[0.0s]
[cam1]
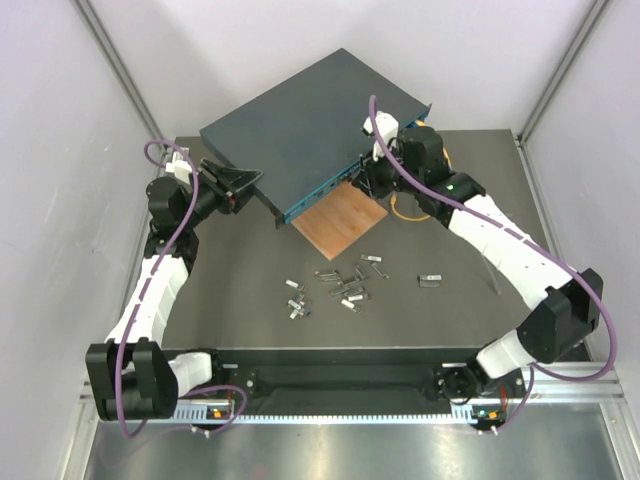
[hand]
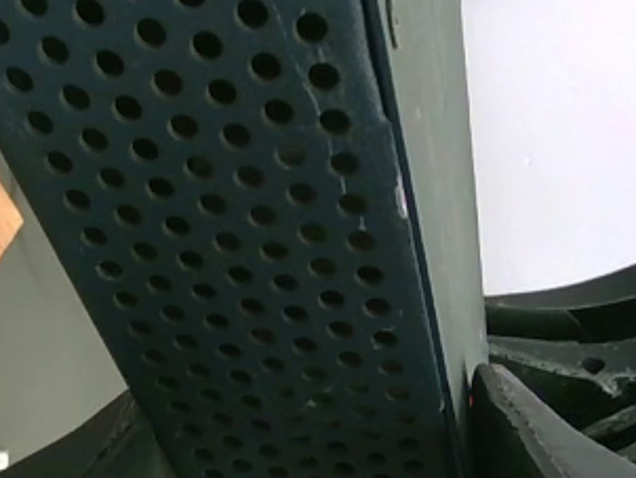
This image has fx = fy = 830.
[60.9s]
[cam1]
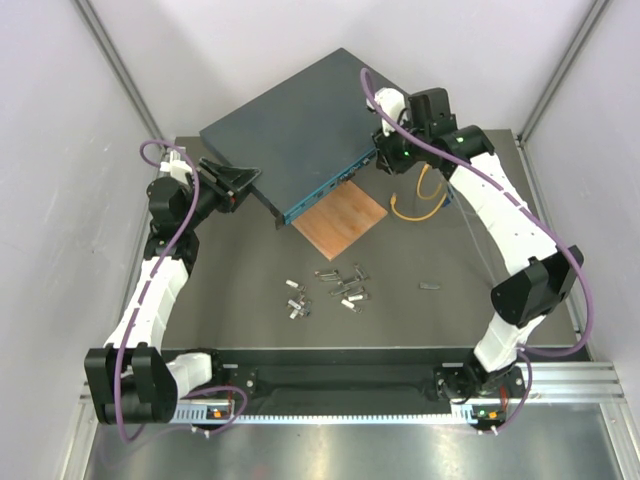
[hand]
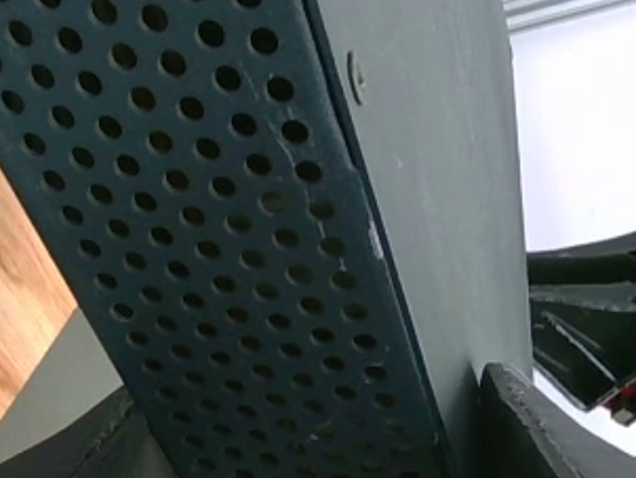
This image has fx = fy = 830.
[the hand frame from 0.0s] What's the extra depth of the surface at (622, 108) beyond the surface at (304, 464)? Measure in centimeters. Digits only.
76.6
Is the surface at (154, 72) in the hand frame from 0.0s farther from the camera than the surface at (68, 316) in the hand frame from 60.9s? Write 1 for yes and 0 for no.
0
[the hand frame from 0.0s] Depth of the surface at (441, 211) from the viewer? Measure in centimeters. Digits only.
11.3
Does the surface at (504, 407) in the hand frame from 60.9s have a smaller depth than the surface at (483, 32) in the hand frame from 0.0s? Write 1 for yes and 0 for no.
1
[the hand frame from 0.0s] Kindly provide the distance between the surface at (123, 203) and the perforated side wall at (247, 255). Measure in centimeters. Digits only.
1.5
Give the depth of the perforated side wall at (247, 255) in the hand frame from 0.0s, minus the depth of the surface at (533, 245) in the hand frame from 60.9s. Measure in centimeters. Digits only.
-82.9
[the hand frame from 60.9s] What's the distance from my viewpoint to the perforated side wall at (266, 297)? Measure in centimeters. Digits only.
10.3
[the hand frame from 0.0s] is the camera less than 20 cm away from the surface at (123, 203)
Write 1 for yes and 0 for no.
1
